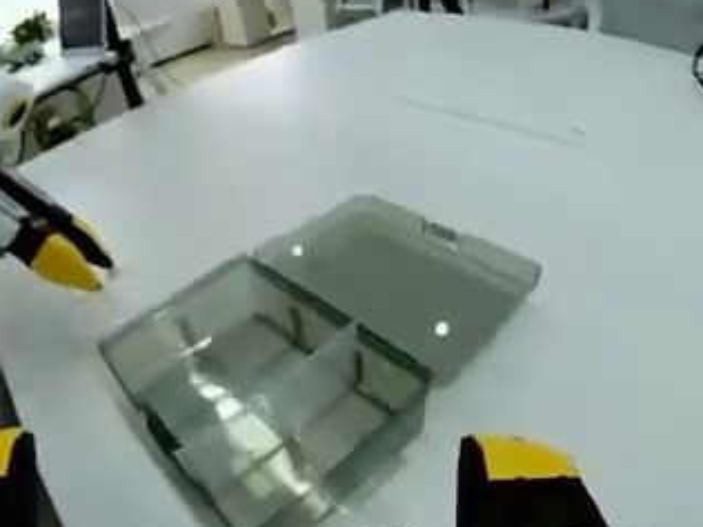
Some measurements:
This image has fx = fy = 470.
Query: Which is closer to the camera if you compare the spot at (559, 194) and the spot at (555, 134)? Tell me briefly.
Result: The spot at (559, 194), by the look of it.
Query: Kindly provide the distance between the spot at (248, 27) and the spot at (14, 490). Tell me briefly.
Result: About 506.7 cm apart.
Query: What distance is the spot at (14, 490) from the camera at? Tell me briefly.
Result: Looks like 9.5 cm.
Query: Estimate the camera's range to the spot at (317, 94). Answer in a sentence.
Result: The depth is 68.7 cm.
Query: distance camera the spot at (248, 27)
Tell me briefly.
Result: 439.1 cm.
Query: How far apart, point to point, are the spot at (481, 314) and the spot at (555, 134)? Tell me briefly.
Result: Approximately 32.4 cm.
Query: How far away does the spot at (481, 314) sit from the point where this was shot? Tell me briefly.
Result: Maybe 27.3 cm.
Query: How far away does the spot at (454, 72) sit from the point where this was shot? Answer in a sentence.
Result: That's 69.8 cm.
